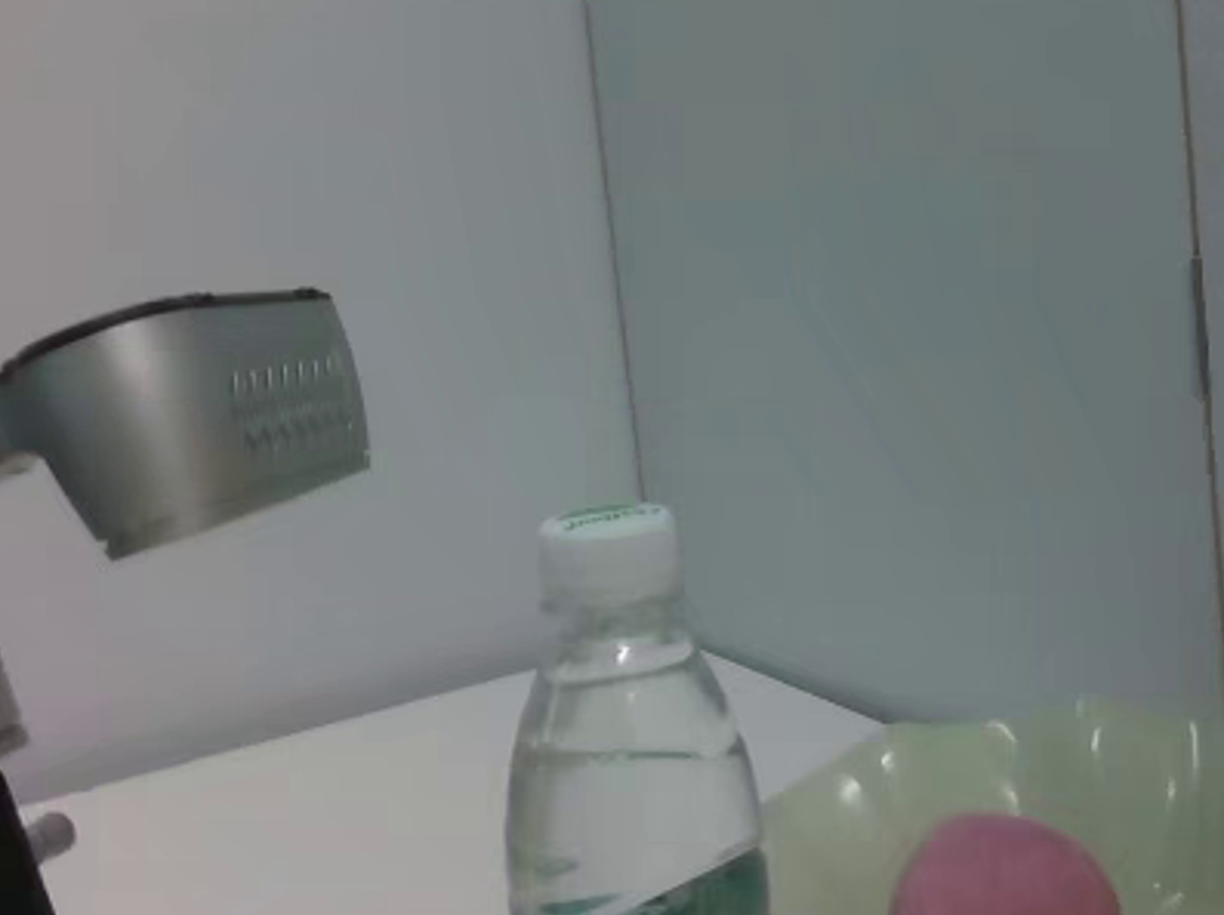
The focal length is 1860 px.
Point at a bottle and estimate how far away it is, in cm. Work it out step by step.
Location: (636, 817)
Edges: (517, 758), (741, 744)
Size in pixels = sqrt((741 - 517)**2 + (758 - 744)**2) = 224 px
Real size ~ 5.1 cm
Distance from the camera = focal length * real size / size in pixels = 1860 * 5.1 / 224 = 42.3 cm
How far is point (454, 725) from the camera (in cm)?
84.9
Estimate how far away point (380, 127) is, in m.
0.895
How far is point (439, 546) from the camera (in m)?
0.918
